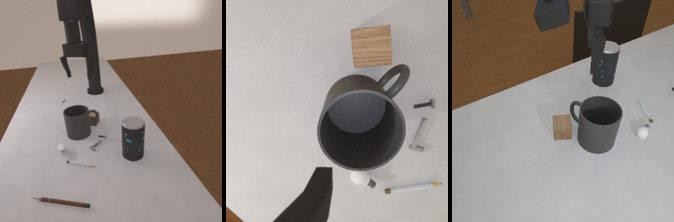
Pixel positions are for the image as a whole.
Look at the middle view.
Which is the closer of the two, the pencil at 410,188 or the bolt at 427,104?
The bolt.
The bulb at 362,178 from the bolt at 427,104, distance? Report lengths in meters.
0.142 meters.
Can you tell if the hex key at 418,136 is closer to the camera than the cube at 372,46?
No.
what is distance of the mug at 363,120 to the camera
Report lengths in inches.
11.8 inches.
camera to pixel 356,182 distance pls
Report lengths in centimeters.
30.6 centimeters.
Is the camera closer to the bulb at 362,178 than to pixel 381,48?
No.
